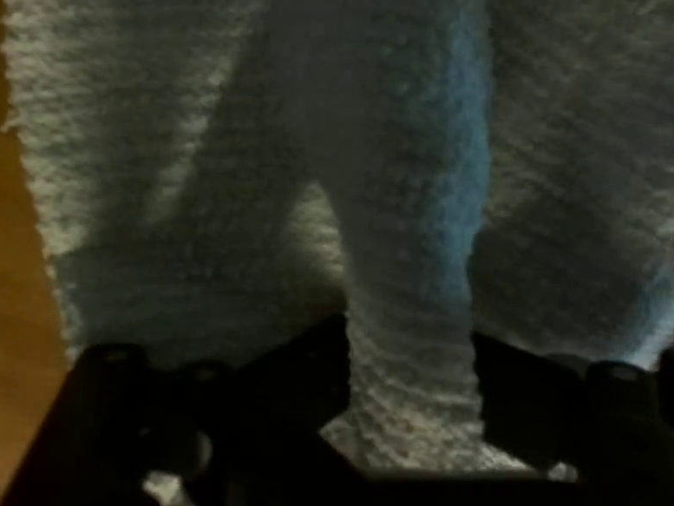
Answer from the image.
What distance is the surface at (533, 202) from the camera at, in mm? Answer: Depth: 139 mm.
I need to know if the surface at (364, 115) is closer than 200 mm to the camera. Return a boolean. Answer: True
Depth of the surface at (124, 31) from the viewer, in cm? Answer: 11.5 cm or so.
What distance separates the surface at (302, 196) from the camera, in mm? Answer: Approximately 131 mm.
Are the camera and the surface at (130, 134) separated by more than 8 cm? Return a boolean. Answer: True
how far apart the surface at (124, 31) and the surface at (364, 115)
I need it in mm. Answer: ~48 mm
